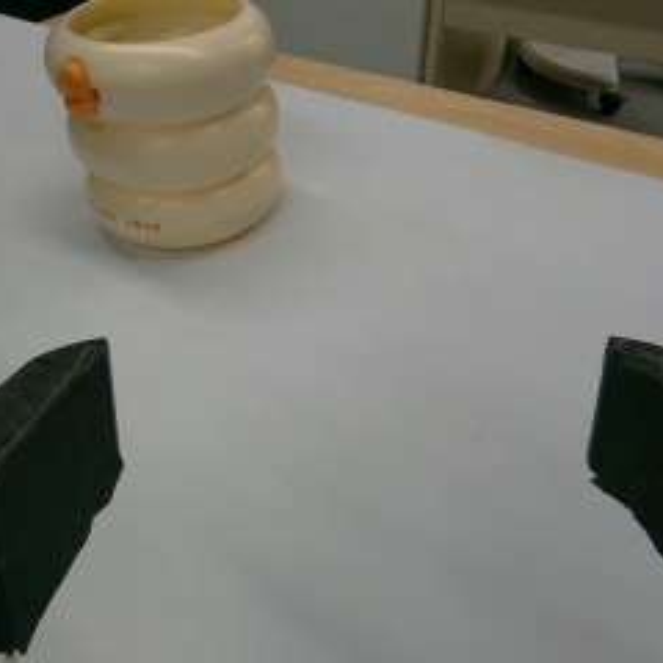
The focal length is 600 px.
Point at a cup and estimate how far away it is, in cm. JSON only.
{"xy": [164, 117], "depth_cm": 24.9}
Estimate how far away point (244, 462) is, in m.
0.214
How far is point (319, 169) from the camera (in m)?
0.356
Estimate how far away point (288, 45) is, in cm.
162.3
